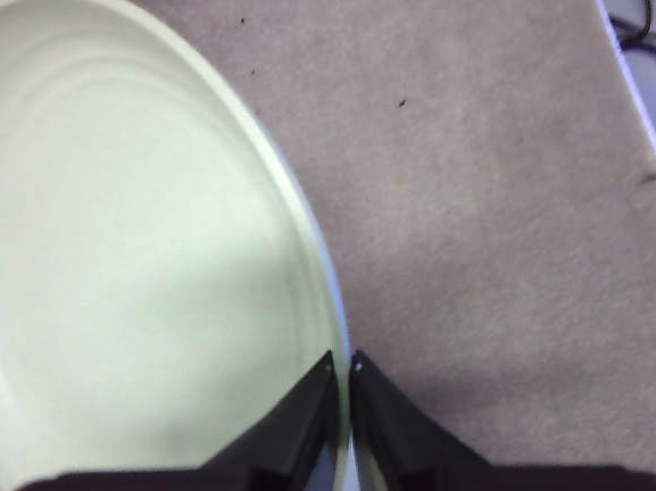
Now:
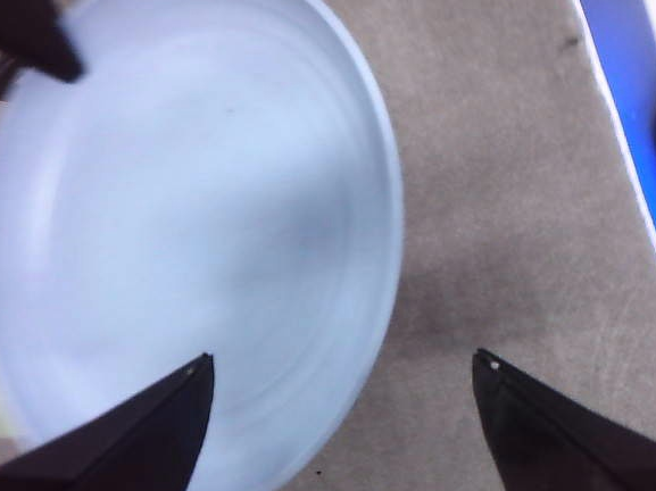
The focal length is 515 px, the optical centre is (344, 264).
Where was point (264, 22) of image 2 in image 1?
moved
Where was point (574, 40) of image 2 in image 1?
[653, 176]
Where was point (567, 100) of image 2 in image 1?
[647, 236]
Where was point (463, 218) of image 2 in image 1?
[525, 346]
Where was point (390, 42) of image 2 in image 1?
[452, 158]
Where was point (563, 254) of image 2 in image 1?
[642, 399]
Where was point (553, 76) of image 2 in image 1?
[630, 210]
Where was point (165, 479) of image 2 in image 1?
on the gripper
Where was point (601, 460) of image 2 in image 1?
on the gripper
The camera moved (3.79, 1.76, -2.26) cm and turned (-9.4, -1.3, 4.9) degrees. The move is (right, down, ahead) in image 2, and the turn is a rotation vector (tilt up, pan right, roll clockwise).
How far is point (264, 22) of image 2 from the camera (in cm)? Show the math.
Match in image 1: it moved, so can't triangulate
Estimated depth ≈ 20.4 cm
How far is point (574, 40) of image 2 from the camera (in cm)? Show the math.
Match in image 1: (653, 176)
Lens distortion: small
With the camera's turn undone = (653, 176) rotated by (9.4, 1.3, -4.9) degrees = (672, 55)
Disparity in x = 672 - 574 = 98 px
Pixels from centre = 672 - 344 = 328 px
Depth = (focal length * move right - pixels from centre * move ahead) / disparity = (515 * 3.79 - 328 * (-2.26)) / 98 = (1951.85 - (-741.28)) / 98 = 2693.13 / 98 = 27.5 cm
